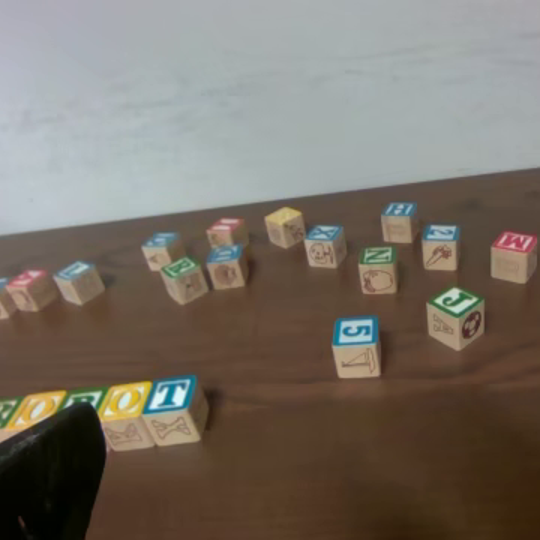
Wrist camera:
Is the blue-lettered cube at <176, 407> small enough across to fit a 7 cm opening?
Yes.
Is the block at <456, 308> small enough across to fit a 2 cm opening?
No.
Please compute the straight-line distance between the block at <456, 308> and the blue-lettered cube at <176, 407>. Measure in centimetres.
~19.5 cm.
